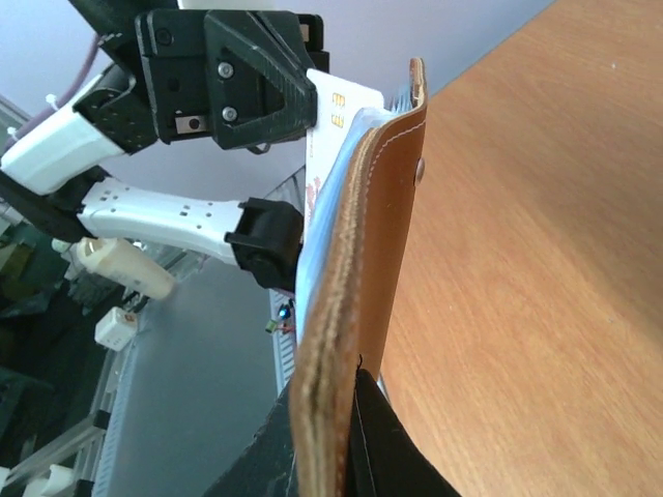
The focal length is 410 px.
Can you tell me whether the point at (x=16, y=347) or the point at (x=205, y=442) is closer to the camera?
point at (x=205, y=442)
Can you tell me whether the point at (x=638, y=149) or the point at (x=552, y=69) is closer to the camera?
point at (x=638, y=149)
Can you tell me whether the point at (x=193, y=97) or the point at (x=166, y=200) is closer to the camera?
point at (x=193, y=97)
Let me know the depth of the point at (x=606, y=436). (in meters) Leave out the unit.
0.279
